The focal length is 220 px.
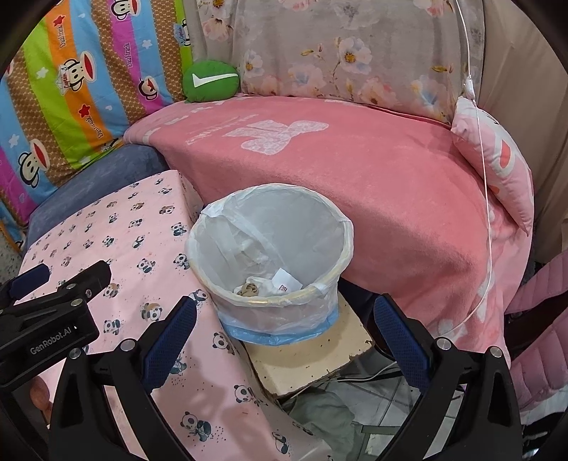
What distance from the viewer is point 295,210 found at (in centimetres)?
41.7

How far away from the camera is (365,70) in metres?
0.653

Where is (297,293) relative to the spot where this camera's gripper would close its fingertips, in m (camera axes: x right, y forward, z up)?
(0.012, 0.115, -0.025)

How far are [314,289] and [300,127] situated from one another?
48.8cm

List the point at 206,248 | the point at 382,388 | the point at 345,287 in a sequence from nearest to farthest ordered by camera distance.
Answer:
the point at 206,248 → the point at 345,287 → the point at 382,388

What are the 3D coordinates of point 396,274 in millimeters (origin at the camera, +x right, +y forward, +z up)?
(201, 362, -65)

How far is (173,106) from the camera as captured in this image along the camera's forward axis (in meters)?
0.966

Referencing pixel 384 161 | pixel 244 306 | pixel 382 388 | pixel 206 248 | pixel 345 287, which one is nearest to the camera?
pixel 244 306

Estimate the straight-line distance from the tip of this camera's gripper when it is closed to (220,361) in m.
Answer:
0.139

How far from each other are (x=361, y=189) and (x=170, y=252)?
0.328 metres

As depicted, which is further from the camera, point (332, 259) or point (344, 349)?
point (344, 349)

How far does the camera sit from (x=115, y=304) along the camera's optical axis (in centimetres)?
24.3

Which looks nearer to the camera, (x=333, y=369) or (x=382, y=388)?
(x=333, y=369)

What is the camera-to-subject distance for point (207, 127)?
2.063 feet

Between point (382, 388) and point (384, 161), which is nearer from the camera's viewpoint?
point (384, 161)

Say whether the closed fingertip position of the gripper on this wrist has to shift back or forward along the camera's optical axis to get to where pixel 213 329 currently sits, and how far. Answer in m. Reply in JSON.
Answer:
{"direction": "forward", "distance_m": 0.101}

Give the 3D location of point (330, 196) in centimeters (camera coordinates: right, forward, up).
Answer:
(7.6, 36.5, 7.2)

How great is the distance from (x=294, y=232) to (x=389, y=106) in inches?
28.64

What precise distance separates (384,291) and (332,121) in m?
0.510

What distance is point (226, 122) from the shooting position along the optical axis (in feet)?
2.131

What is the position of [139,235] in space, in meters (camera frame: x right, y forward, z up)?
(-0.271, 0.345, 0.005)

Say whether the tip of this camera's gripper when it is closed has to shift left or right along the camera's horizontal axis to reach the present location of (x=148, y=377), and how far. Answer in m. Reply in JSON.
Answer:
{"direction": "left", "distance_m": 0.051}

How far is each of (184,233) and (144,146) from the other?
696 mm

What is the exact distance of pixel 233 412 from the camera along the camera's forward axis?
16.2cm

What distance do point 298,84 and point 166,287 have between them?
1050 millimetres

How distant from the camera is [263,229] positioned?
45.3 centimetres

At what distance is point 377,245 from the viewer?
354 mm
